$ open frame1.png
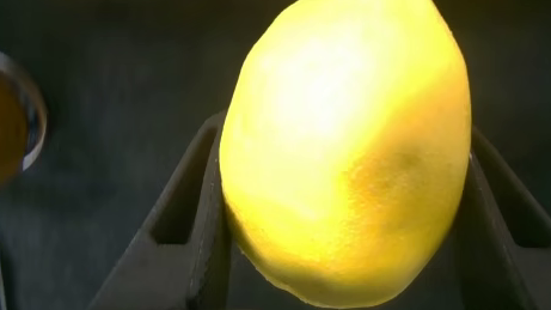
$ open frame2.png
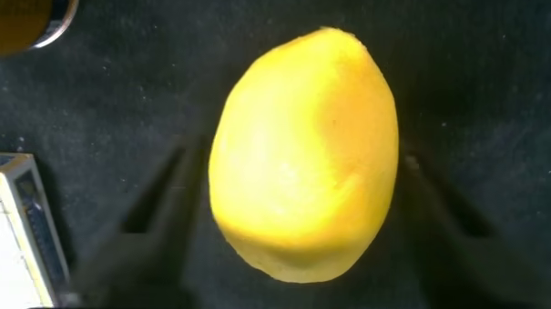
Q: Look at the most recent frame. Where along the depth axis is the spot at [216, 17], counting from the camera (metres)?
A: 0.108 m
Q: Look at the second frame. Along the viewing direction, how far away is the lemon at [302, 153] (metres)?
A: 0.077 m
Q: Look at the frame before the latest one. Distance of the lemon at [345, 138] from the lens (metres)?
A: 0.079 m
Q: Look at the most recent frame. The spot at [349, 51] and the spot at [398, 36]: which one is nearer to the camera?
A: The spot at [349, 51]
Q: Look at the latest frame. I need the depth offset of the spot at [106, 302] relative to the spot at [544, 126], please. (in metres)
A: -0.068 m
